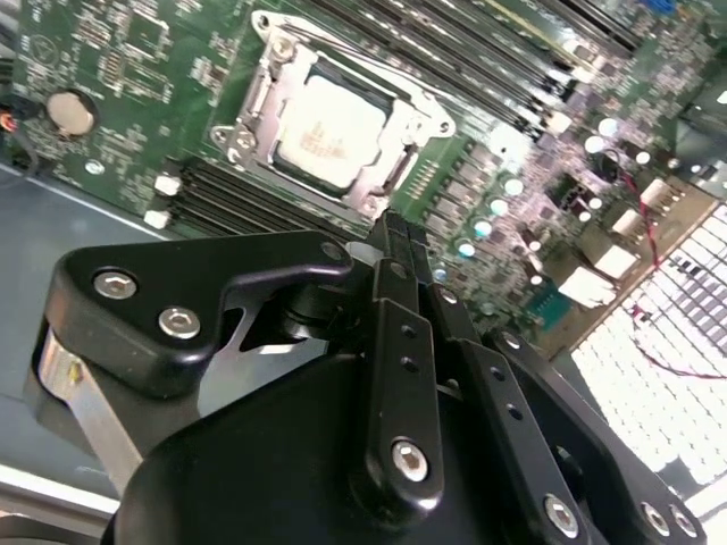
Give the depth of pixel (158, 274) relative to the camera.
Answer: 79 mm.
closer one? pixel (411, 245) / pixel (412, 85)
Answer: Pixel (411, 245).
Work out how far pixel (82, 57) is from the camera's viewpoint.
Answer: 204 mm.
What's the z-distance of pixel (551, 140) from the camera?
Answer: 201 mm.
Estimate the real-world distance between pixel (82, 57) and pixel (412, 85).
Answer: 152 mm.
